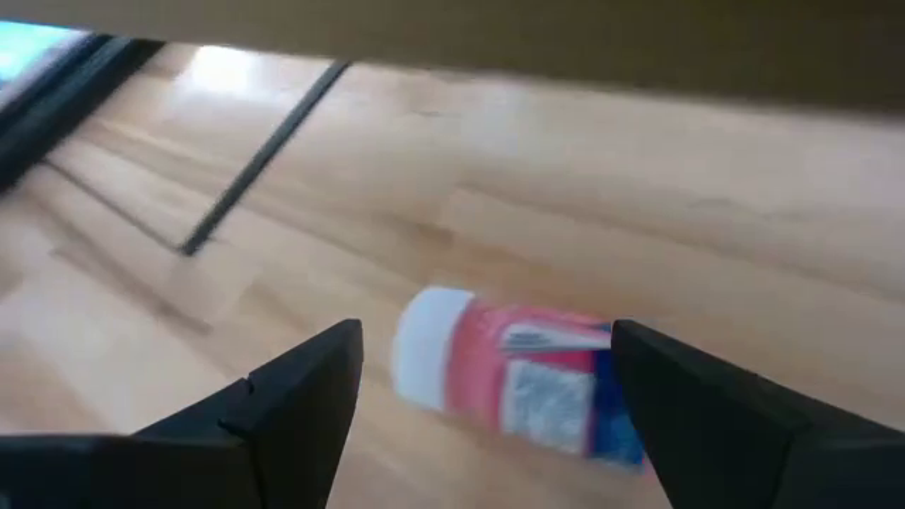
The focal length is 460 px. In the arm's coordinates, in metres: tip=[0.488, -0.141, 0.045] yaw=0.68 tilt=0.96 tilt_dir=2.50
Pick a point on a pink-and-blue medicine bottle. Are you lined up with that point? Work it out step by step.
Pink-and-blue medicine bottle: at (526, 382)
Going straight down, the gripper lands at: (508, 357)
Gap right in the picture: about 0.004 m
Gap up in the picture: about -0.007 m
Picture right, in the arm's axes = (cos(yaw), sin(yaw)) = (cos(0.68), sin(0.68)) = (0.778, 0.629)
Picture up, in the arm's axes = (-sin(yaw), cos(yaw)) = (-0.629, 0.778)
Move = gap right * picture right + gap up * picture up = 0.004 * (0.778, 0.629) + (-0.007) * (-0.629, 0.778) = (0.008, -0.003) m
Goal = tip + move = (0.488, -0.141) + (0.008, -0.003) = (0.496, -0.144) m
Distance to move = sqrt(0.008^2 + (-0.003)^2) = 0.009 m
Lined up (within 0.02 m)? 0.009 < 0.02, so yes
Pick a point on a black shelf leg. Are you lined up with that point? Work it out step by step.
Black shelf leg: at (262, 157)
Going straight down, the gripper lands at: (508, 357)
Gap right in the picture: about -0.136 m
Gap up in the picture: about 0.140 m
Picture right, in the arm's axes = (cos(yaw), sin(yaw)) = (cos(0.68), sin(0.68)) = (0.778, 0.629)
Picture up, in the arm's axes = (-sin(yaw), cos(yaw)) = (-0.629, 0.778)
Move = gap right * picture right + gap up * picture up = -0.136 * (0.778, 0.629) + 0.140 * (-0.629, 0.778) = (-0.194, 0.023) m
Goal = tip + move = (0.488, -0.141) + (-0.194, 0.023) = (0.294, -0.118) m
Distance to move = sqrt((-0.194)^2 + 0.023^2) = 0.195 m
Lined up (within 0.02 m)? 0.195 >= 0.02, so no
